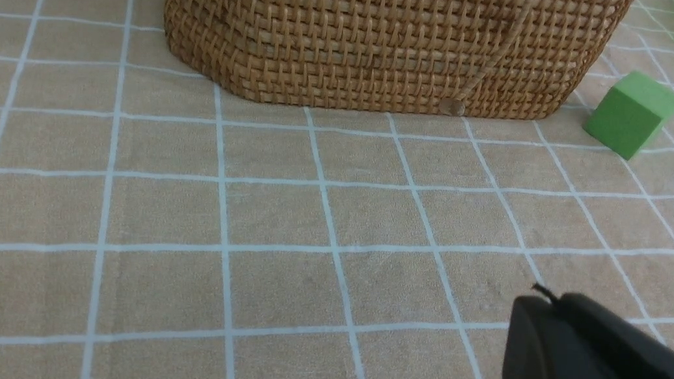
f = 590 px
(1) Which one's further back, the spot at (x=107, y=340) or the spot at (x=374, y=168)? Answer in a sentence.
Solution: The spot at (x=374, y=168) lies farther out.
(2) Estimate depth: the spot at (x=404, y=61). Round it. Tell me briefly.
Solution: Maybe 31 centimeters.
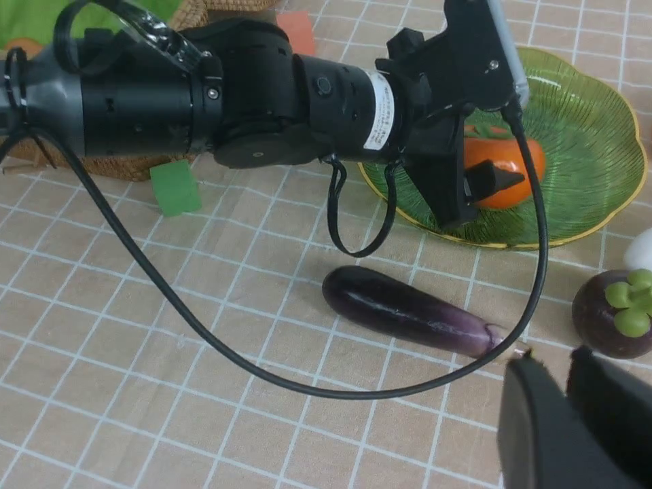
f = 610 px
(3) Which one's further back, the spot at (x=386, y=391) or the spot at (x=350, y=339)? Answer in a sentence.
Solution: The spot at (x=350, y=339) lies farther out.
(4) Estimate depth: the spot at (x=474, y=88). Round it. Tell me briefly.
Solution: Maybe 37 centimeters.
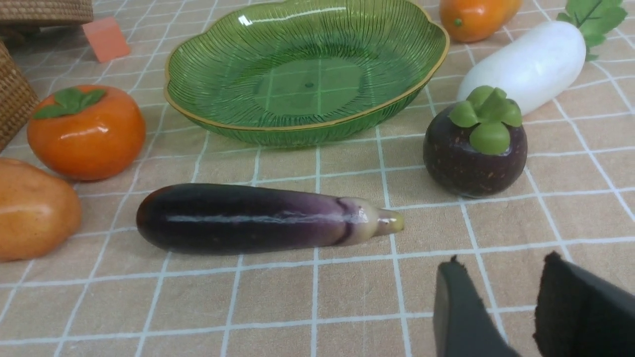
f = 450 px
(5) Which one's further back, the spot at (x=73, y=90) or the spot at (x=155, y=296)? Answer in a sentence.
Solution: The spot at (x=73, y=90) lies farther out.
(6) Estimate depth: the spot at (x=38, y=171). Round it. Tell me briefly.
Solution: Maybe 30 centimeters.
